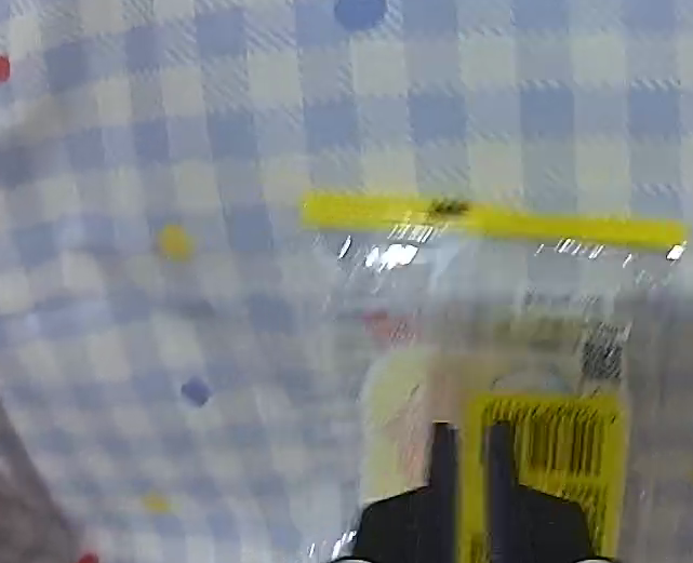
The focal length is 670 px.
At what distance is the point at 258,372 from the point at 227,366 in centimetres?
1.3

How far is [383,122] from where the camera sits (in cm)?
18.4

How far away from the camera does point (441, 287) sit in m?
0.197

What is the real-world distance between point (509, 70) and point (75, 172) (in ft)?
0.479

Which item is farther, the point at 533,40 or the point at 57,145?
the point at 57,145

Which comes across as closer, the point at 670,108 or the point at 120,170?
the point at 670,108

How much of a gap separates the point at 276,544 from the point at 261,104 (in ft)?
0.655

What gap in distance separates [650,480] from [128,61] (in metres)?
0.239

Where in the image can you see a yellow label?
(569, 443)

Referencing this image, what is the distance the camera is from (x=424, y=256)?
19.5 centimetres

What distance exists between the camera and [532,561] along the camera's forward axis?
82 millimetres

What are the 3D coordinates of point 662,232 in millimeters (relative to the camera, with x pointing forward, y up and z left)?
(175, 14, -90)

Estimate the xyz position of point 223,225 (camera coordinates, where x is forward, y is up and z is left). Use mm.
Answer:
(209, 18, 39)

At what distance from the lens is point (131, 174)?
211mm

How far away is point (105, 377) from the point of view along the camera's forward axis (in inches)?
9.92

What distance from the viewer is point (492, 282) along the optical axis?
192 mm

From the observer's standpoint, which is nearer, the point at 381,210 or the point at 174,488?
the point at 381,210

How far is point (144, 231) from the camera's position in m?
0.219
